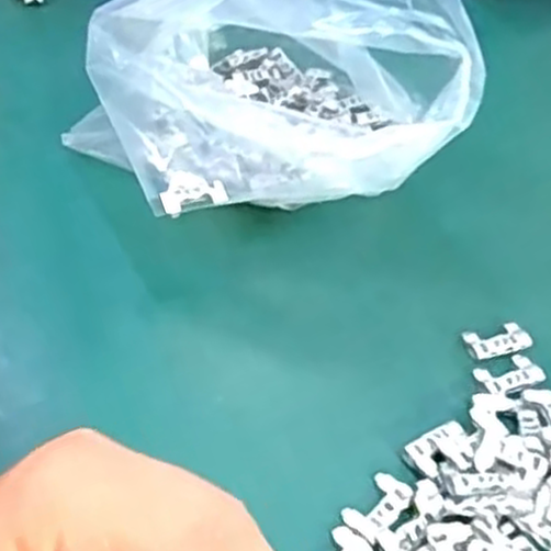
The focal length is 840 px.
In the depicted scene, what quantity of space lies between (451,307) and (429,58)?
0.402 feet

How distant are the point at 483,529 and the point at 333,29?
23.3 cm

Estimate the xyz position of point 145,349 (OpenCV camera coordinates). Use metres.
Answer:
(-0.060, 0.034, 0.384)

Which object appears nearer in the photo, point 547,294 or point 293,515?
point 293,515

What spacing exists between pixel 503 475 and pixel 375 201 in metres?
0.158

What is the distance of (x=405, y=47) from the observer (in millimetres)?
401

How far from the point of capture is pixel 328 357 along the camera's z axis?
16.03 inches

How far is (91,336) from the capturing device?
1.248 feet

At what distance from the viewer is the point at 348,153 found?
379 mm

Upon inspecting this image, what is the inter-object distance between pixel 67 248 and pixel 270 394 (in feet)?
0.399

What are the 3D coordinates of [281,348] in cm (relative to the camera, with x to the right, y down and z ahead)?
(0.2, 3.4, 40.6)

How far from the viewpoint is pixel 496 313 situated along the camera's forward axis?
433 mm

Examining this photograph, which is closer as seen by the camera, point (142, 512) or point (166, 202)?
point (142, 512)

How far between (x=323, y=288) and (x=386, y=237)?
4.9 cm

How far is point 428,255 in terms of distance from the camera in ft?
1.466

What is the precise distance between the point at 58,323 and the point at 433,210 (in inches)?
8.23

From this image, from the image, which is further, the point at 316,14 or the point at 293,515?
the point at 316,14

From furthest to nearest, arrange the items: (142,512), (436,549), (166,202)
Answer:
(166,202) > (436,549) > (142,512)

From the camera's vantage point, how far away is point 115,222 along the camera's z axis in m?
0.421

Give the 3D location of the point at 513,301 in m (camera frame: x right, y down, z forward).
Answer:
(0.117, 0.012, 0.438)

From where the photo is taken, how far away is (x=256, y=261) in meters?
0.431

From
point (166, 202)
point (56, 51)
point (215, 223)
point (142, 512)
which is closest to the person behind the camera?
point (142, 512)

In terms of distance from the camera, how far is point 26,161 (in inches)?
17.55
